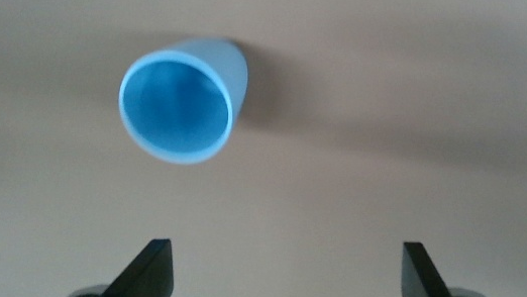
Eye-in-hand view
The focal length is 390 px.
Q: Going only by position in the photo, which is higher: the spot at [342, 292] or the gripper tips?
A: the gripper tips
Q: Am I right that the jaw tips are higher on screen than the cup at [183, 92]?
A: no
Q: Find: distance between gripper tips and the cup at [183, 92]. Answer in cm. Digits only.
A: 22.0
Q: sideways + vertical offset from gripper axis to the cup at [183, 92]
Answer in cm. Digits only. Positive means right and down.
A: -10.4, -5.3
